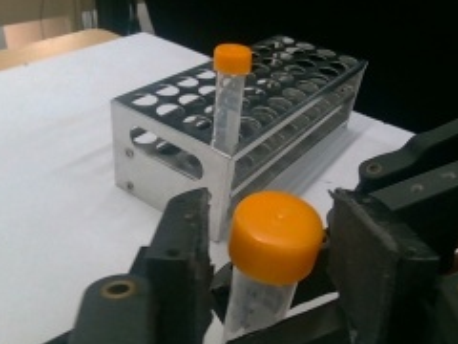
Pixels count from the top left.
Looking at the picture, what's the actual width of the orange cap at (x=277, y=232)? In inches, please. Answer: 0.8in
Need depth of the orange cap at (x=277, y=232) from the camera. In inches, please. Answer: 3.6in
